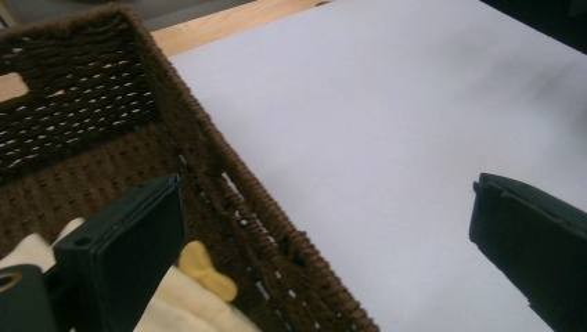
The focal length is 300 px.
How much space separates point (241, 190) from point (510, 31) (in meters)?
0.578

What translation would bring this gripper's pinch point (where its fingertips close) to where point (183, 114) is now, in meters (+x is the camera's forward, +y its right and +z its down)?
(0.097, -0.087, -0.044)

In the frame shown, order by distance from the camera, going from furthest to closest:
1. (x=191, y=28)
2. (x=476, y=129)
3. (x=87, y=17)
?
1. (x=191, y=28)
2. (x=476, y=129)
3. (x=87, y=17)

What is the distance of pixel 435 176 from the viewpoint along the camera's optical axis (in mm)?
319

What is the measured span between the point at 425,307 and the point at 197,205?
210 millimetres

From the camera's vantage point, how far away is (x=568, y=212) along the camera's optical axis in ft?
0.218

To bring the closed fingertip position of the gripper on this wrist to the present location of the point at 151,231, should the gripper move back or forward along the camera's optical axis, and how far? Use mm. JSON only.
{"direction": "back", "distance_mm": 41}

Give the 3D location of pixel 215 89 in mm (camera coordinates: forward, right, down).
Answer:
(363, -95, -93)

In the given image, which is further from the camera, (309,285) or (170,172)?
(170,172)

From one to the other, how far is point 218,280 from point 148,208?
0.139 m

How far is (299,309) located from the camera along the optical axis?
182mm

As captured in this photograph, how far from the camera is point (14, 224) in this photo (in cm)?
24.3

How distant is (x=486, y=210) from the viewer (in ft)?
0.268

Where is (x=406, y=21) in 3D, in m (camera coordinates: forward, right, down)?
(0.495, 0.187, -0.240)

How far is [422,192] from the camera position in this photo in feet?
1.002

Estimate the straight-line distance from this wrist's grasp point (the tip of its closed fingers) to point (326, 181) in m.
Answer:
0.190

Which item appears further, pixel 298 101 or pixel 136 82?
pixel 298 101

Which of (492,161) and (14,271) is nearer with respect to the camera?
(14,271)

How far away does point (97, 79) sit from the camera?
0.259 meters

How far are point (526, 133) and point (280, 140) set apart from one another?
308 mm

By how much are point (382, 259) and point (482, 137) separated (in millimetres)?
213

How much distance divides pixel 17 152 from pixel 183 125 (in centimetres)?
16.4

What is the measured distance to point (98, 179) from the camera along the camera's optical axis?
0.894ft

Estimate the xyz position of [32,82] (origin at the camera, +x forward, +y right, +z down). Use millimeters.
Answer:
(231, -202, -65)

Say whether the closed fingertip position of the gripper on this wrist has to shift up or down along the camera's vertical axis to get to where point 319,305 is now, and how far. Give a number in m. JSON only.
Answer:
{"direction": "down", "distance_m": 0.063}

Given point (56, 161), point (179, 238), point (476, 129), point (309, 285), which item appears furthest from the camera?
point (476, 129)

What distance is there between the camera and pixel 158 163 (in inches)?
11.30
